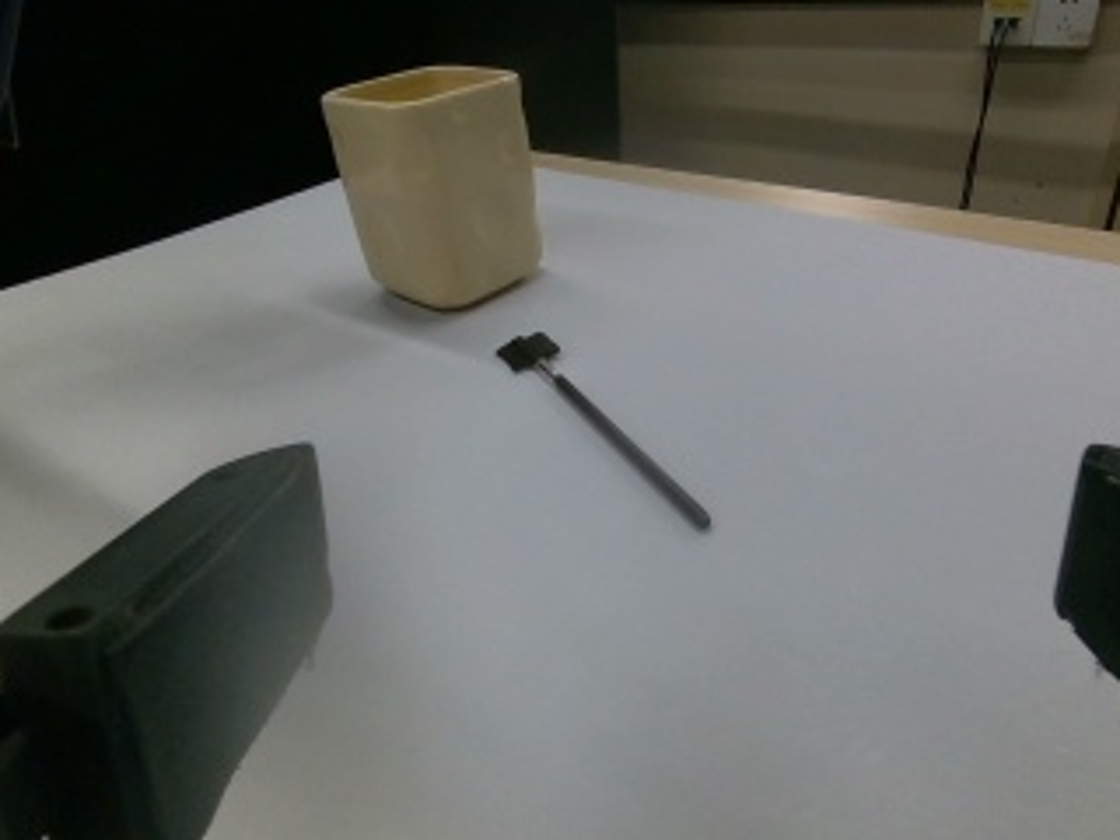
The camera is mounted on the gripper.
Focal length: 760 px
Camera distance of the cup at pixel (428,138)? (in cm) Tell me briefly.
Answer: The cup at pixel (428,138) lies at roughly 36.0 centimetres from the camera.
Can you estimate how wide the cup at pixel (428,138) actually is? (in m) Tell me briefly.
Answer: The estimated width of the cup at pixel (428,138) is 0.096 metres.
